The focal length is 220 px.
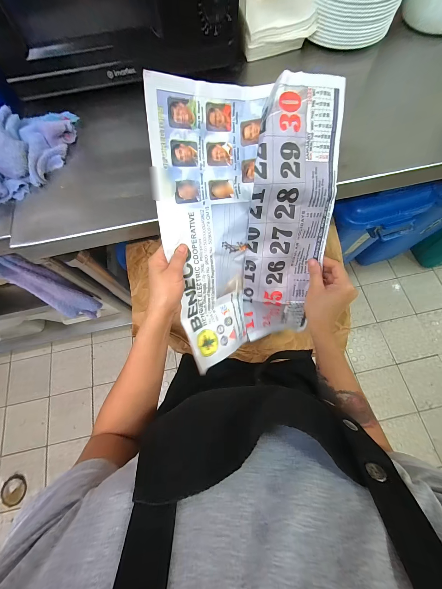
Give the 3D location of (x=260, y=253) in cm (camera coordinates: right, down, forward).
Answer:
(6.6, -6.9, 37.9)

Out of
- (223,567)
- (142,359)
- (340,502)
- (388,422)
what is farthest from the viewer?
(388,422)

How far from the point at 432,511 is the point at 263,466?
11.9 cm

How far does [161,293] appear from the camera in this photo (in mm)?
314

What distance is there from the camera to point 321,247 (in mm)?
379

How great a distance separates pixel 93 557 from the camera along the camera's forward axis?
0.453 ft

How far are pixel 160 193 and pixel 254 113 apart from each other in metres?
0.18

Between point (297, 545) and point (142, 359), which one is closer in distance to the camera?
point (297, 545)

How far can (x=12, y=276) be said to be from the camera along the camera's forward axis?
462mm

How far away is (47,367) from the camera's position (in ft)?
3.73

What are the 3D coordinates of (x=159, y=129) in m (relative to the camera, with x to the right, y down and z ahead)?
(-0.081, -0.217, 0.293)

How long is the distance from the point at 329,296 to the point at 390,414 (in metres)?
1.03

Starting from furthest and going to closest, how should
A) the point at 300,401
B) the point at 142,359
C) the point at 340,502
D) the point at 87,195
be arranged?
the point at 87,195 → the point at 142,359 → the point at 300,401 → the point at 340,502

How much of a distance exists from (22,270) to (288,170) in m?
0.53

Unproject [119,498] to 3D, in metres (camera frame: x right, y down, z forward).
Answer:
(-0.076, 0.153, 0.168)

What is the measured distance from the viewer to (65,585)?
0.421ft

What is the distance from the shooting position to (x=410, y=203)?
28.06 inches

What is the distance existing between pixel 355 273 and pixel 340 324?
91.7 cm

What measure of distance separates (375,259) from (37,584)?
149.9 cm

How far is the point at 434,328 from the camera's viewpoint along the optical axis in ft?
3.73

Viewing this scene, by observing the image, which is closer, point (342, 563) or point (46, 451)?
point (342, 563)

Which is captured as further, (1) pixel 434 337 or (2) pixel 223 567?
(1) pixel 434 337

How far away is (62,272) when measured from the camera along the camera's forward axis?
1.704 feet
